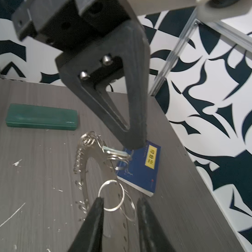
Euclidean distance, fingertips → the blue book at (140, 168)? Measure in mm. No need to be exact.
418 mm
